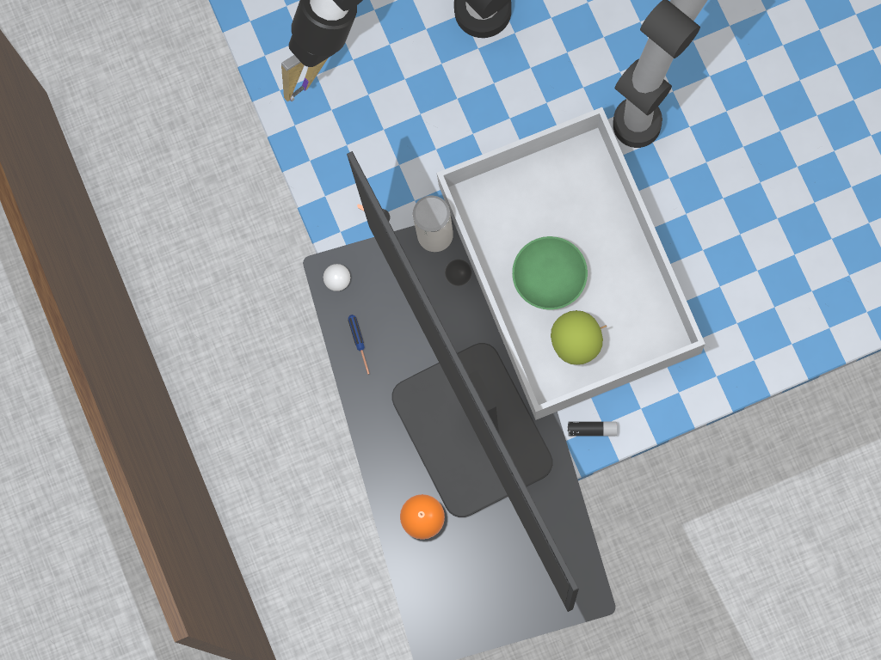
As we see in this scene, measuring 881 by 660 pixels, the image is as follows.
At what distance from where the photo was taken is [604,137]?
10.346 ft

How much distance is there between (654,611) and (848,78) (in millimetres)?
1148

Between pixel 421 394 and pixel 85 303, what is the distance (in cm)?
56.9

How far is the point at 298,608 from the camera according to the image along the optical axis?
12.806ft

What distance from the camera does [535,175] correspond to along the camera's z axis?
3166 mm

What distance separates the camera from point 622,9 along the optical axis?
10.547 ft

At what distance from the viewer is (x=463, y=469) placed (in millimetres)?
3078

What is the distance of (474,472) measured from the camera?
3.076m

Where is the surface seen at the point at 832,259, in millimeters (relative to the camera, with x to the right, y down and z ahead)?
(574, -103, 3126)

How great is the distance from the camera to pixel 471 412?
9.073ft

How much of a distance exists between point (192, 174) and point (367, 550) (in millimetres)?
796

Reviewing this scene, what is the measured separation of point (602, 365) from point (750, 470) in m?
0.902

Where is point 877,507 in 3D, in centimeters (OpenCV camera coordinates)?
(79.8, 32.4, 389.5)

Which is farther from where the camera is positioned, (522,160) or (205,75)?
(205,75)

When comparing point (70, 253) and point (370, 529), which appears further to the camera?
point (370, 529)

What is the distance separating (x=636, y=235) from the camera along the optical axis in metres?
3.142

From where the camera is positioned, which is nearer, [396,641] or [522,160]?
[522,160]
